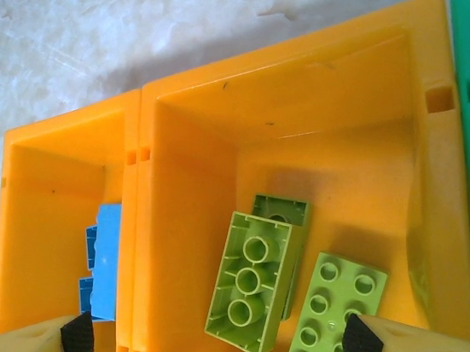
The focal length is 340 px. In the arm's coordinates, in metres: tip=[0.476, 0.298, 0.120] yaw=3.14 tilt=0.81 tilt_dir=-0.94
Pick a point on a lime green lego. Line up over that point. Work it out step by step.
Lime green lego: pixel (346, 287)
Where the gripper would land: (306, 303)
Gap right in the picture ~ 0.018 m
Gap up in the picture ~ 0.008 m
Picture right, in the arm's axes = (cos(yaw), sin(yaw)) = (cos(3.14), sin(3.14)) = (-1.000, 0.002)
Picture up, in the arm's axes = (-sin(yaw), cos(yaw)) = (-0.002, -1.000)
Move = gap right * picture right + gap up * picture up = 0.018 * (-1.000, 0.002) + 0.008 * (-0.002, -1.000) = (-0.018, -0.008) m
Target = tip + move = (0.476, 0.298) + (-0.018, -0.008) = (0.458, 0.290) m
Length of the move = sqrt((-0.018)**2 + (-0.008)**2) = 0.01970 m
Lined up to begin with (within 0.02 m)? 0.01970 < 0.02, so yes
